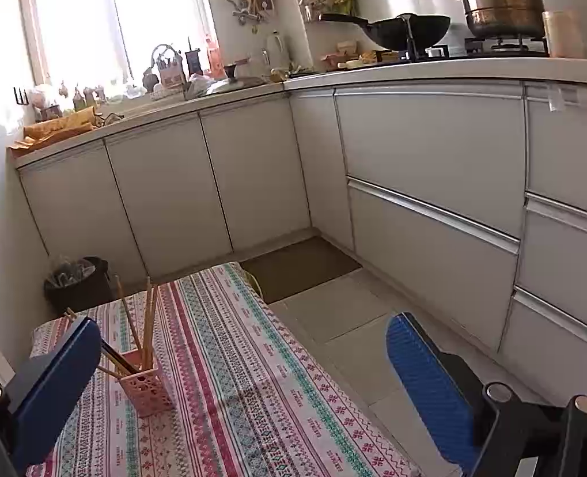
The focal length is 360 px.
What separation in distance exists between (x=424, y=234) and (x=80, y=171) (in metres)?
1.26

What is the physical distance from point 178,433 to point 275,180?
4.034ft

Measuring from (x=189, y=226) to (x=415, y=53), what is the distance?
110.9 cm

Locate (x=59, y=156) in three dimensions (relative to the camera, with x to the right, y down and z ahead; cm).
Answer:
(-90.9, -31.6, 114.8)

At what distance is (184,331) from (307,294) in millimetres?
679

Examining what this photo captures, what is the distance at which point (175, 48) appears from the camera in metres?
1.70

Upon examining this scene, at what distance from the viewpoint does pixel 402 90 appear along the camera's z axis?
0.83 metres

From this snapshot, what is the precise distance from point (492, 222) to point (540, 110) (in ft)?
0.93

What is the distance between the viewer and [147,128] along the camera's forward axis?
126.8 cm

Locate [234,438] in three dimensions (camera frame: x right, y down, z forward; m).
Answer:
(-0.080, 0.306, 0.477)

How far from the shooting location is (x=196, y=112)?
4.359ft

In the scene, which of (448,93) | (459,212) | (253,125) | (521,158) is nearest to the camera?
(521,158)

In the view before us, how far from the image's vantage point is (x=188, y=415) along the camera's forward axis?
52.6 cm

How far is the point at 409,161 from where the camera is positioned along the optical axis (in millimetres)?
919

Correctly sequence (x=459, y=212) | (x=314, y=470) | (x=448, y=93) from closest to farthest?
(x=314, y=470) → (x=448, y=93) → (x=459, y=212)

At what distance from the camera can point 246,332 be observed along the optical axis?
2.361 feet

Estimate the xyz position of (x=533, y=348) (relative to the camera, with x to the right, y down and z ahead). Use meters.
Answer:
(0.571, 0.260, 0.667)

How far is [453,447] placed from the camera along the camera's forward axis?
0.07 meters

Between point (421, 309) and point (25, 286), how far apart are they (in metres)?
1.35

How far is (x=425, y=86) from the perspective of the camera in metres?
0.75

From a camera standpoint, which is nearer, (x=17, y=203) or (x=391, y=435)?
(x=391, y=435)

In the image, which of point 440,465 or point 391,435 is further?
point 391,435

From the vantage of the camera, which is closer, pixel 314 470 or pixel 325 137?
pixel 314 470
